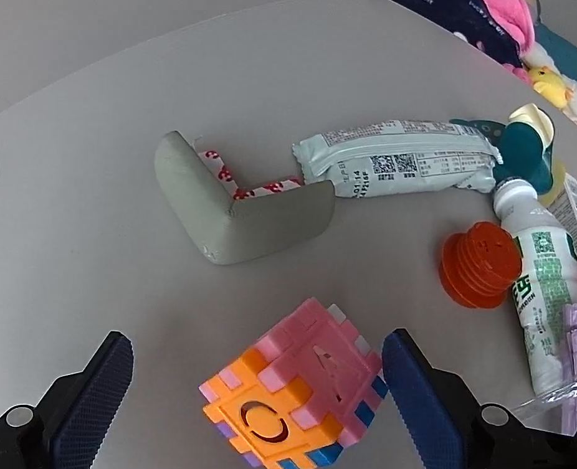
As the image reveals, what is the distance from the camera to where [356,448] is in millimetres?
131

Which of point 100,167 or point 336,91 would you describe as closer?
point 100,167

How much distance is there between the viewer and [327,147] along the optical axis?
0.660ft

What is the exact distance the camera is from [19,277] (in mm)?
134

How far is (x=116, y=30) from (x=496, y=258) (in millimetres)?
281

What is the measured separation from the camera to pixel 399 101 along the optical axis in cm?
29.0

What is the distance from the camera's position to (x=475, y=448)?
0.065 m

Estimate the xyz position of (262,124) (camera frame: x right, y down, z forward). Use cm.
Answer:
(-1.5, -6.7, 22.8)

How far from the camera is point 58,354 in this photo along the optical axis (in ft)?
0.402

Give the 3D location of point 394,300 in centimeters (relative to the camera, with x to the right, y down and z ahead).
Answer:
(5.0, 3.1, 17.6)

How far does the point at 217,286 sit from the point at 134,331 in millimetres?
39

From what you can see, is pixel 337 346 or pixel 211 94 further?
pixel 211 94

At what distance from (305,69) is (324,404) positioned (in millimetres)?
259

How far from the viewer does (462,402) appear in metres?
0.076

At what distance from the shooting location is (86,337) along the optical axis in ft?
0.426

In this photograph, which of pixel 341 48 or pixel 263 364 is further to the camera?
pixel 341 48

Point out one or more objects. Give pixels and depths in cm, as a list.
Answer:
- table (71,113): 19.7 cm
- orange cap (482,265): 16.4 cm
- pink-and-orange puzzle cube (295,393): 8.8 cm
- grey corner guard (239,218): 14.2 cm
